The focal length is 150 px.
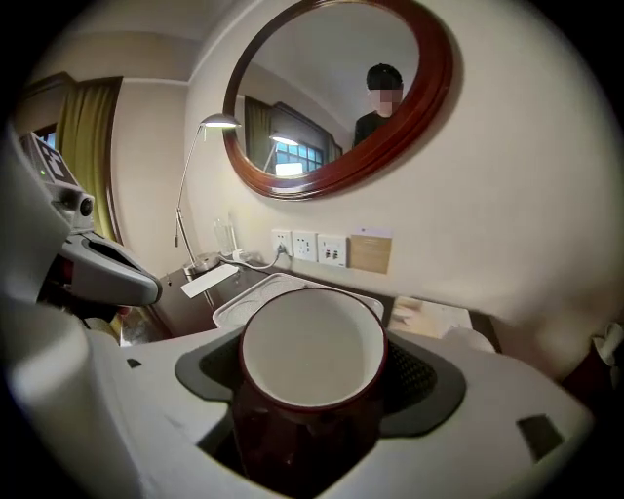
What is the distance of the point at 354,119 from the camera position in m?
0.248

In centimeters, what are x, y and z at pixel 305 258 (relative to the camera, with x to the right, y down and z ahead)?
(-2.7, 1.9, 46.6)

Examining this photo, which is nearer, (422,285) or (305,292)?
(305,292)

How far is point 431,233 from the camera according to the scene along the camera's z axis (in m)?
0.261

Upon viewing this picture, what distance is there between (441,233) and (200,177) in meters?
1.210

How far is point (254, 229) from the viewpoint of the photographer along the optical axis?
57.8cm

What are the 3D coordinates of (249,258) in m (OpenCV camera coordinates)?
(-0.281, 0.025, 0.603)

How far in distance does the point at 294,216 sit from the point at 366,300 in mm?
311

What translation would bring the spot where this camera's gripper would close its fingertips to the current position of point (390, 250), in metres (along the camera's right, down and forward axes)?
(0.187, -0.058, 0.217)

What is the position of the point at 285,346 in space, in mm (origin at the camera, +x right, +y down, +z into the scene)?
(-20, 63, 89)

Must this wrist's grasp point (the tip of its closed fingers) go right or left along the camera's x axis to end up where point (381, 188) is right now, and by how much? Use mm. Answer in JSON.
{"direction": "right", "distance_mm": 155}

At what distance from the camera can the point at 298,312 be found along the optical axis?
0.105 m

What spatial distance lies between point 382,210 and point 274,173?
0.333 metres

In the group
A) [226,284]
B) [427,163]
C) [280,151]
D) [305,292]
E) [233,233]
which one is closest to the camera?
[305,292]

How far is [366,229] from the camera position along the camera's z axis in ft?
1.114

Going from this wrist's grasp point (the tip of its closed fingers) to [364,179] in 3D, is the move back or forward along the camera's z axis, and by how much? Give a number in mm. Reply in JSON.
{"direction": "forward", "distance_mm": 185}

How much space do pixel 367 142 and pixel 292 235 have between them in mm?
326

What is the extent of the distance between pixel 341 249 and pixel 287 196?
0.706 feet

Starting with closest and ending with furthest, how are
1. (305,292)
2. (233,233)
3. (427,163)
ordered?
1. (305,292)
2. (427,163)
3. (233,233)

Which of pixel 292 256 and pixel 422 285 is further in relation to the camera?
pixel 292 256

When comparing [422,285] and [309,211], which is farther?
[309,211]

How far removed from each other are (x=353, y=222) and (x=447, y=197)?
0.702 feet

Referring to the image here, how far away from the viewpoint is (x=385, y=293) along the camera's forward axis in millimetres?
361

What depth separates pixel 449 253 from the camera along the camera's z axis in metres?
0.249

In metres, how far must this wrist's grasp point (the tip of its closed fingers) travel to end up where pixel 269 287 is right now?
0.312

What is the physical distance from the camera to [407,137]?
206 mm

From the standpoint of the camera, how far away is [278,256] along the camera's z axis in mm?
497
